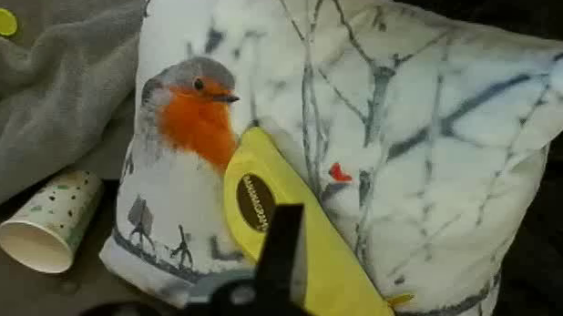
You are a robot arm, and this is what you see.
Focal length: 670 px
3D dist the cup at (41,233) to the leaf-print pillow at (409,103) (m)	0.478
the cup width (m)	0.071
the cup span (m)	0.120
